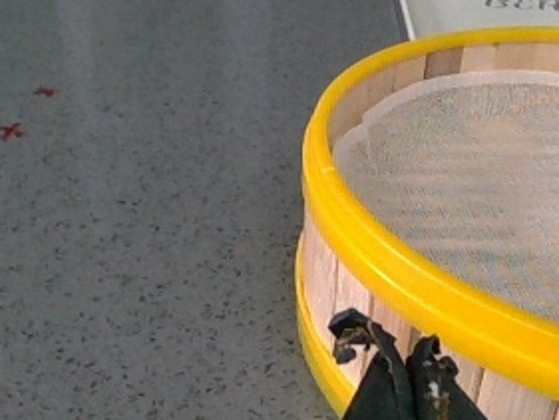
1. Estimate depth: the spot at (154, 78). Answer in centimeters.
45.0
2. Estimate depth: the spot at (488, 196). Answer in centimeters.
29.1
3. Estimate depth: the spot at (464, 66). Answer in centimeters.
33.2
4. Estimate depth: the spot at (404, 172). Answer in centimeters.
30.0
